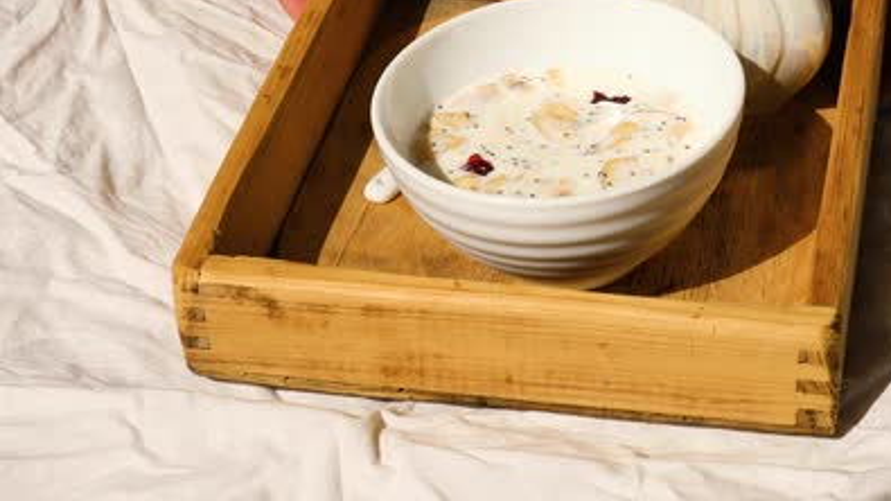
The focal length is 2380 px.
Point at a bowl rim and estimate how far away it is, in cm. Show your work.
Position in the image: (583, 199)
Edge pixels: (371, 127), (745, 86)
Apparent span = sqrt((745 - 371)**2 + (127 - 86)**2) = 376 px
True span ~ 14.6 cm
Distance from the camera = focal length * true span / apparent span = 2380 * 14.6 / 376 = 92.4 cm
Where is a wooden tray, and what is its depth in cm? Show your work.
Position in the image: (472, 319)
Edge pixels: (215, 183), (851, 251)
Apparent span = sqrt((851 - 215)**2 + (251 - 183)**2) = 640 px
True span ~ 25.3 cm
Distance from the camera = focal length * true span / apparent span = 2380 * 25.3 / 640 = 94.1 cm
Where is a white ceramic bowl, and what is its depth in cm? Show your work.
Position in the image: (565, 44)
Edge pixels: (380, 147), (740, 111)
Apparent span = sqrt((740 - 380)**2 + (147 - 111)**2) = 362 px
True span ~ 14.8 cm
Distance from the camera = focal length * true span / apparent span = 2380 * 14.8 / 362 = 97.3 cm
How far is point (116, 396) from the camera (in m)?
0.94
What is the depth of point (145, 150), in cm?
108.2
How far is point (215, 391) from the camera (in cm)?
94.5
